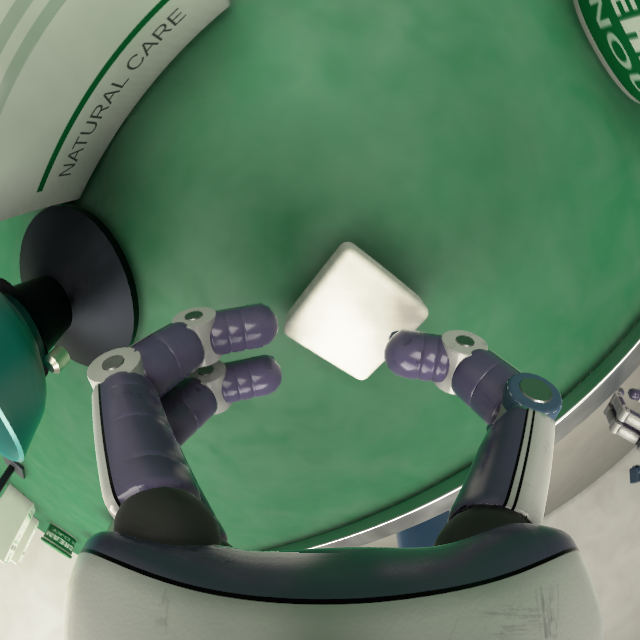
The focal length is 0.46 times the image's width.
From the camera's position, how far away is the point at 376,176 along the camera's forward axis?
0.388 feet

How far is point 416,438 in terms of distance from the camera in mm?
195

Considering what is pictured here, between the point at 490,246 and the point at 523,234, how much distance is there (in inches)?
0.88

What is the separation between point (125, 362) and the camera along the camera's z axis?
6.9 cm

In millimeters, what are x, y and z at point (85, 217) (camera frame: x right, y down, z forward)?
(-124, -54, 116)

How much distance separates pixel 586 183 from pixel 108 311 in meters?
0.282

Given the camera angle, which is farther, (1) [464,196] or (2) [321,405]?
(2) [321,405]

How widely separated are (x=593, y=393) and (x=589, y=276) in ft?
0.324

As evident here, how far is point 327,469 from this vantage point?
0.695 feet

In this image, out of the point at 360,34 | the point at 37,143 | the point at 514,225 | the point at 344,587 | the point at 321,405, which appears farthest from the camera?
the point at 321,405

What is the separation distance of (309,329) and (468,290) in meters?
0.086

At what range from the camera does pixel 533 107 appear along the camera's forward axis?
0.094 meters

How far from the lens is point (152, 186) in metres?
0.119

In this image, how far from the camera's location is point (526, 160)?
108 mm

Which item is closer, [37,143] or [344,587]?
[344,587]

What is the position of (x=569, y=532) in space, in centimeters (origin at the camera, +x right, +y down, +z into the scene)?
(282.0, 240.2, 186.0)

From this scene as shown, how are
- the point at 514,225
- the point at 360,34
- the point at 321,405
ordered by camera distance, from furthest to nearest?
the point at 321,405, the point at 514,225, the point at 360,34

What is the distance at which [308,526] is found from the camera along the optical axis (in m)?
0.267

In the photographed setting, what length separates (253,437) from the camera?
0.640 ft

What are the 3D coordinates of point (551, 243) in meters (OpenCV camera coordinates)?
(0.130, -0.043, 0.127)

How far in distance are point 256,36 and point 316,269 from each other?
0.386ft

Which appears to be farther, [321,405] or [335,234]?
[321,405]

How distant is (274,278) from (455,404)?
142mm
